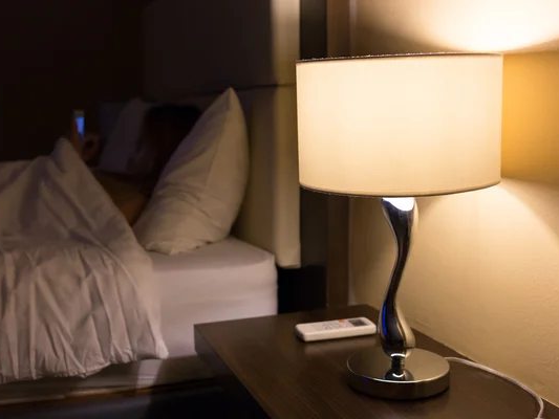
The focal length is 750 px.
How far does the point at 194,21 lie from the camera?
275cm

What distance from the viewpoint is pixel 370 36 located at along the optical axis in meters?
1.73

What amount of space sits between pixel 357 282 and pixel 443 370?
65 cm

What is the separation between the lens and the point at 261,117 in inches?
81.7

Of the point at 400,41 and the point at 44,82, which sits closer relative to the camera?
the point at 400,41

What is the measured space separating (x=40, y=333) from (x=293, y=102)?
85cm

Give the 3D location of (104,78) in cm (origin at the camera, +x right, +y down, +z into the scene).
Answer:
(-103, -77, 440)

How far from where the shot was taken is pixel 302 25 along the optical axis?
1.96 metres

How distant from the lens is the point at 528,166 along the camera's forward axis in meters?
1.23

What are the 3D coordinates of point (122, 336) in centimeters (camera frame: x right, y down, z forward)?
(-35, 29, 168)

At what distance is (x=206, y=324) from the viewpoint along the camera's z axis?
1.62m

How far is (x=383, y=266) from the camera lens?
1.74 m

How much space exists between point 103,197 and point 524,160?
1.18 metres

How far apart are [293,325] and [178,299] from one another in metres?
0.37

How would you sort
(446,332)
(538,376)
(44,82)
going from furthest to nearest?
(44,82)
(446,332)
(538,376)

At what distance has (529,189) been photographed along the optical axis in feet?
4.05

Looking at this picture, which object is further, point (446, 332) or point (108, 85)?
point (108, 85)

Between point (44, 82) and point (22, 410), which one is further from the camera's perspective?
point (44, 82)

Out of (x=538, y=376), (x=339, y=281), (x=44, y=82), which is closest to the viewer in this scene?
(x=538, y=376)

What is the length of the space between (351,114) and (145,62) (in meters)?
2.70

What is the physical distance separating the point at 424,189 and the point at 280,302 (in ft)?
3.88

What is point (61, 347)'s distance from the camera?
163cm

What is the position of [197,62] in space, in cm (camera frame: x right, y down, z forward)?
(-30, -54, 275)
